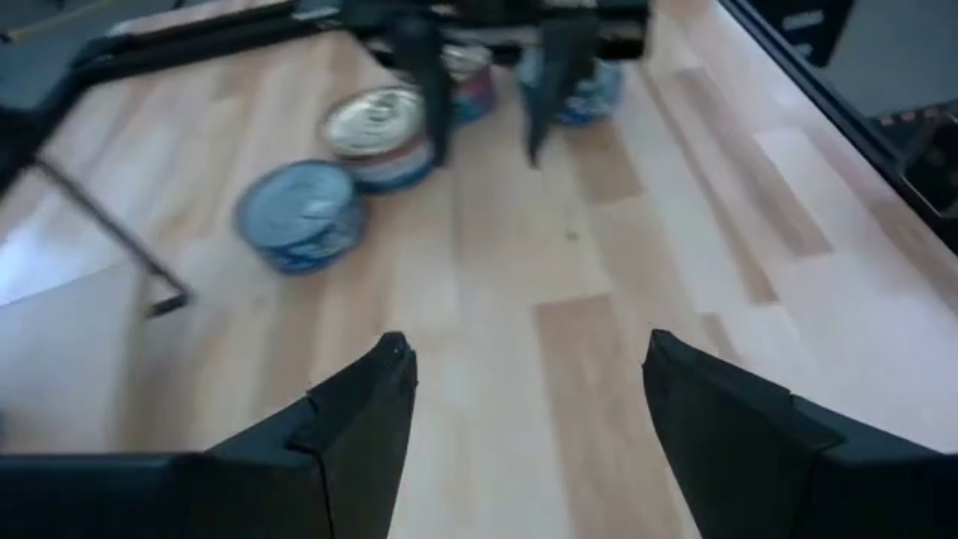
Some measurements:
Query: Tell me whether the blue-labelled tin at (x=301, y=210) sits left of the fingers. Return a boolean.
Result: true
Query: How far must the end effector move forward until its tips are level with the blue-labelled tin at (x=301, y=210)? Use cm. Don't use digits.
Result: twenty-three centimetres
